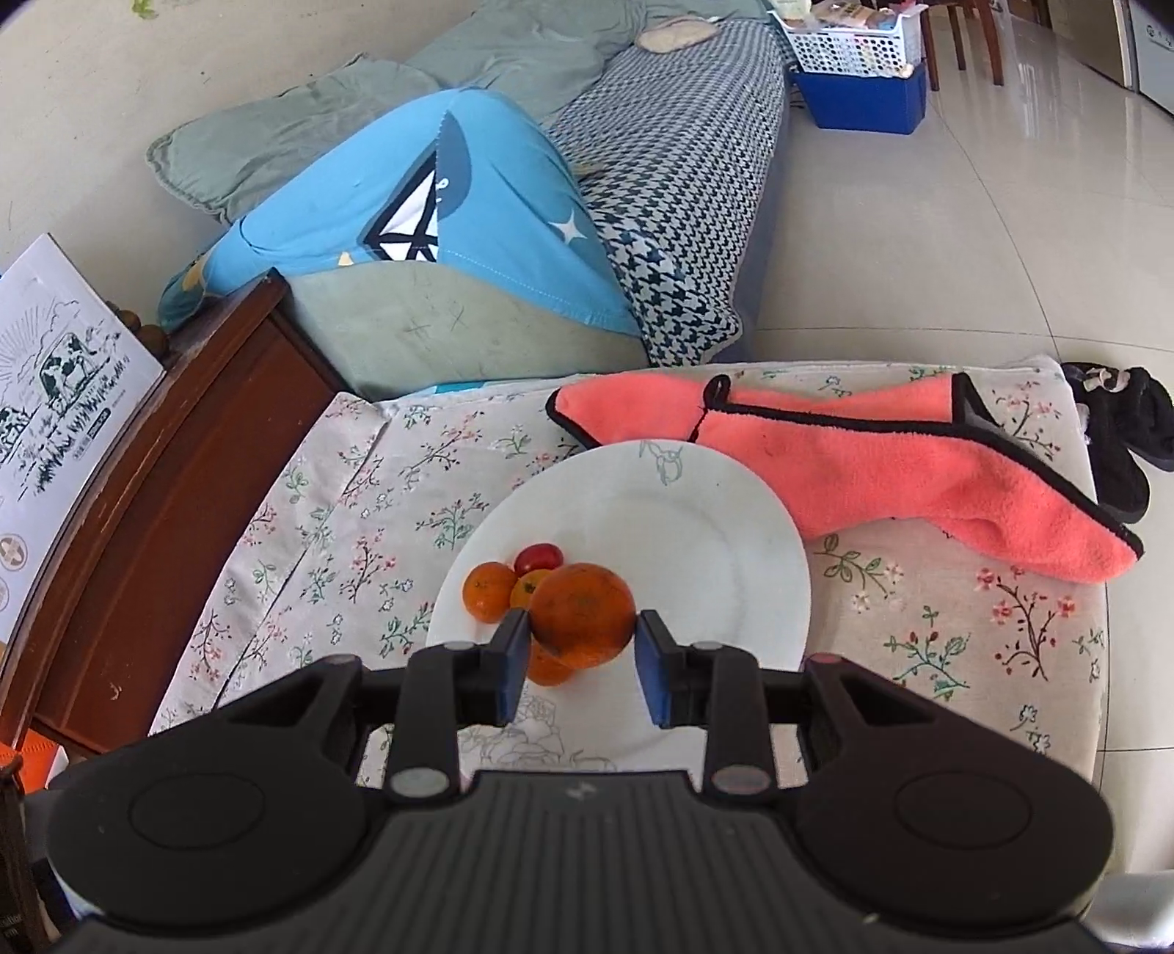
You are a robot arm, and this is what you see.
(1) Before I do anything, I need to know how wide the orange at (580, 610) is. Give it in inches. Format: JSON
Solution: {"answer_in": 1.1}
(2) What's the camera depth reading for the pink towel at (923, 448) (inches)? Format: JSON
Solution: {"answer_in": 7.8}
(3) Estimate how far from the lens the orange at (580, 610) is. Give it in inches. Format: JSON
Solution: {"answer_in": 5.3}
